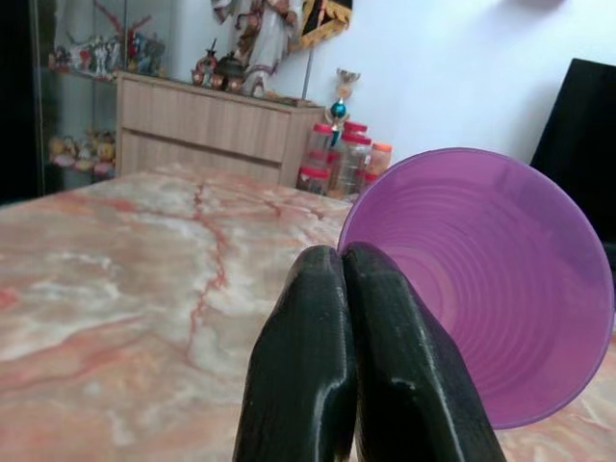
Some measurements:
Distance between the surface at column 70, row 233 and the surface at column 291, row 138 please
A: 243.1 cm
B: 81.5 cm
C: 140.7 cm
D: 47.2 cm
B
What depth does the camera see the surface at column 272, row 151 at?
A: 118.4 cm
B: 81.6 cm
A
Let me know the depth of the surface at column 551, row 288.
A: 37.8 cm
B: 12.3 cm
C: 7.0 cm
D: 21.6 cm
B
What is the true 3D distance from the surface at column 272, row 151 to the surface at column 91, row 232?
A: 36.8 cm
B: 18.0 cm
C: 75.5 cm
C
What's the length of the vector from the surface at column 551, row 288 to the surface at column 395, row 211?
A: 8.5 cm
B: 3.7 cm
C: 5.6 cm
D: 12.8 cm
C
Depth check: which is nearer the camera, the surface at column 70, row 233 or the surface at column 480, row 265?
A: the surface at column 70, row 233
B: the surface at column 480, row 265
B
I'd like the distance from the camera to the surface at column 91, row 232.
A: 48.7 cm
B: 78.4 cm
A
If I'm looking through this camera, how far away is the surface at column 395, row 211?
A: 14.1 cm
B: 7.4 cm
A
